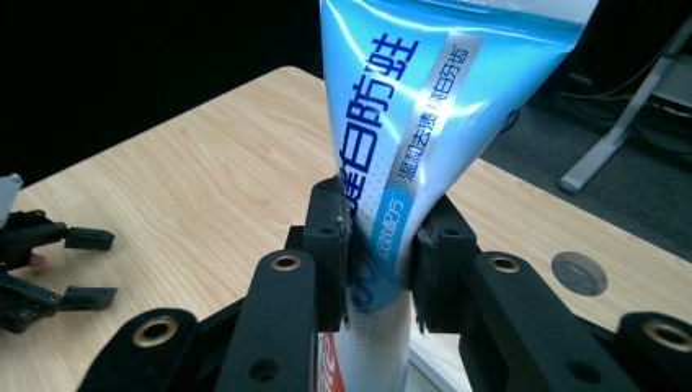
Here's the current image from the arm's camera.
The spot at pixel [408, 177] sits 3.2 inches from the camera.
Looking through the camera, the spot at pixel [147, 89] is about 30.3 inches away.
The range from the camera to the spot at pixel [247, 178] is 17.4 inches.
Behind the spot at pixel [271, 283], at a greater camera distance, sits the spot at pixel [402, 275], by 0.9 inches.
A straight line from the spot at pixel [271, 283] to the spot at pixel [565, 175] would be 57.9 inches long.
The spot at pixel [565, 175] sits 50.6 inches from the camera.
Measured in 3D, the distance from the spot at pixel [247, 178] to the spot at pixel [147, 89] is 19.6 inches.
The straight-line distance between the spot at pixel [402, 275] and the spot at pixel [201, 353] is 1.9 inches.
